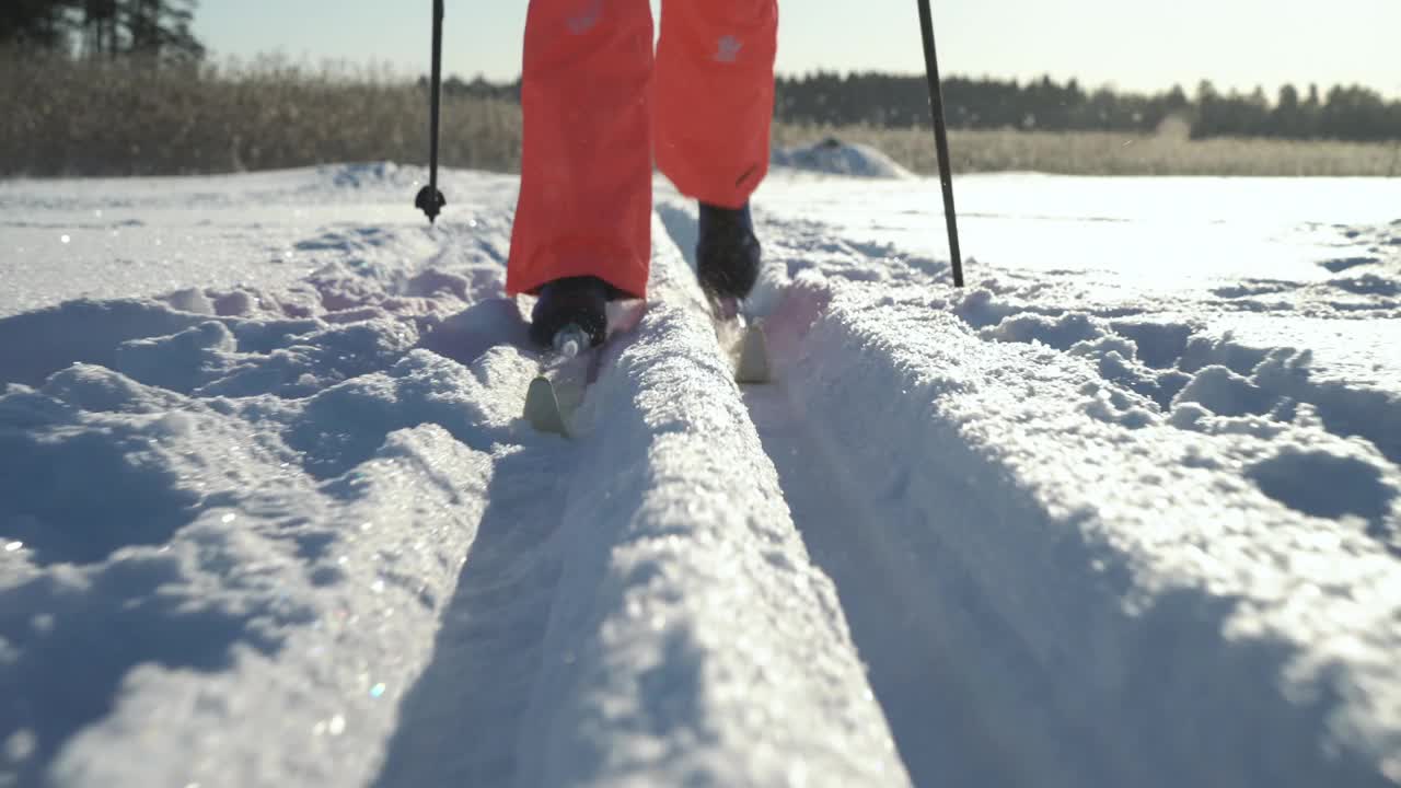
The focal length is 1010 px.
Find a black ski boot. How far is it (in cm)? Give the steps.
Location: (727, 251)
Edge pixels: (725, 208), (730, 298)
Size in pixels = sqrt((730 - 725)**2 + (298 - 208)**2) = 90 px
True size ~ 18.0 cm
Distance = focal length * true size / size in pixels = 1010 * 18.0 / 90 = 202.0 cm
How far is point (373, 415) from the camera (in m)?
1.413
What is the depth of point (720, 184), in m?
1.995
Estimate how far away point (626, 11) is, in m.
1.733
